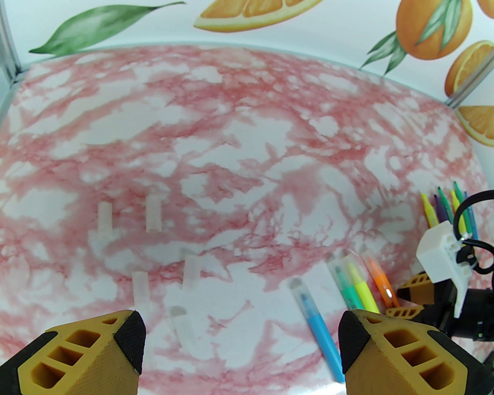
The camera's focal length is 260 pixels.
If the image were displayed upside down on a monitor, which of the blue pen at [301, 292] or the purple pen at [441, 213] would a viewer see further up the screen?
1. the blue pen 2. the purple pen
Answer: 1.
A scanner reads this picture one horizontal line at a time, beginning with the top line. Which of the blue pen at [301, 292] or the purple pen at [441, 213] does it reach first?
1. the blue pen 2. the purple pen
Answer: 2.
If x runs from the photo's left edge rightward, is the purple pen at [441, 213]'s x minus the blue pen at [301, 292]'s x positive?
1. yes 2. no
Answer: 1.
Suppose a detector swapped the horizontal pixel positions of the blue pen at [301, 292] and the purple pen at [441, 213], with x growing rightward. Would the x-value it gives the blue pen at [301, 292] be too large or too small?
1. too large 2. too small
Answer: 1.
